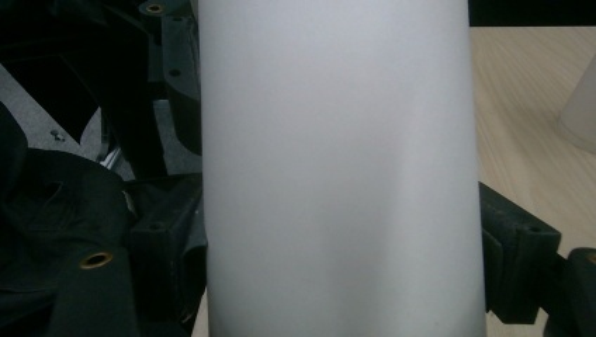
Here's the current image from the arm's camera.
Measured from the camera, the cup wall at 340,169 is 5.8 centimetres away.
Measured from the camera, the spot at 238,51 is 6.4 centimetres away.
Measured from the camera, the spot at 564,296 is 6.0 centimetres away.
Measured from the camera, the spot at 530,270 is 6.6 centimetres away.
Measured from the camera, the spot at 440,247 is 6.1 centimetres away.
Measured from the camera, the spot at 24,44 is 28.1 centimetres away.
